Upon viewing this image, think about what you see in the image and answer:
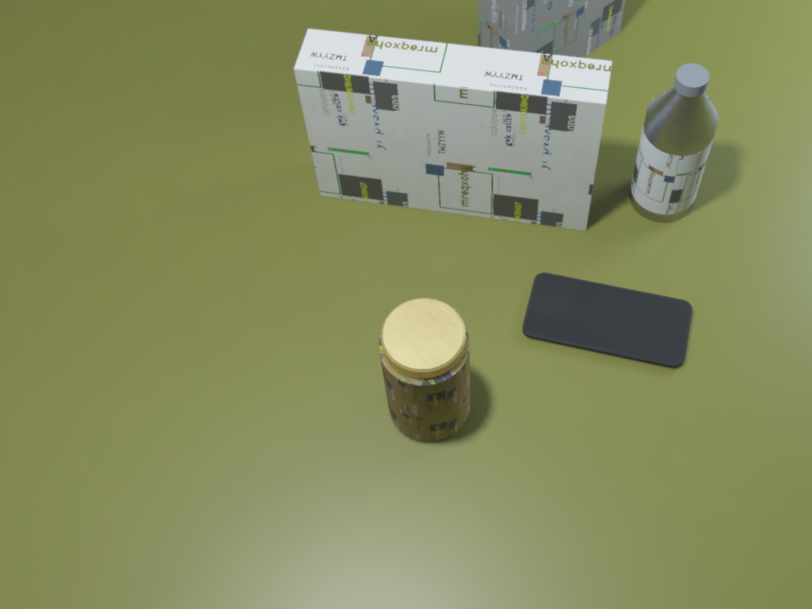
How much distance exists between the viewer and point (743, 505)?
36.23 inches

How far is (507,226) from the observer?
1.094 m

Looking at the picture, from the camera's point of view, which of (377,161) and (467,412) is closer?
(467,412)

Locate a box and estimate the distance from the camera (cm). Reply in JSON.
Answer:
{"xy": [453, 126], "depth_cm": 98.5}

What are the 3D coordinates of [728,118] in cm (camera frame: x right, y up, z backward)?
(36.5, 21.0, -115.3)

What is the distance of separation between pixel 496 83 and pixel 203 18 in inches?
20.16

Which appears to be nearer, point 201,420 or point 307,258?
point 201,420

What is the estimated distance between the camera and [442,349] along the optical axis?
0.858 metres

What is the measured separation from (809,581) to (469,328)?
38.7 cm

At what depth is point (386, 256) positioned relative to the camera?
3.553 ft

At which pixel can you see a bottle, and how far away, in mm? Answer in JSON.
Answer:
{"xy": [674, 147], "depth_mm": 982}

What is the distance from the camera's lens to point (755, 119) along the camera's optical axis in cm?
115.1

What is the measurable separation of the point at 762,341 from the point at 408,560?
41.0 cm

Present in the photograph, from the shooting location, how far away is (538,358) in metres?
1.010

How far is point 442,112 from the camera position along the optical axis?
0.972 metres

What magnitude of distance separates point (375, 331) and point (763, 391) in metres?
0.382

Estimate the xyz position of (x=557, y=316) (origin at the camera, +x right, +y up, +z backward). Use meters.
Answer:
(0.152, -0.012, -1.023)

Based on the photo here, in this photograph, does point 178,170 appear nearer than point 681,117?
No

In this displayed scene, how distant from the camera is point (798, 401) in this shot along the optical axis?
3.182ft
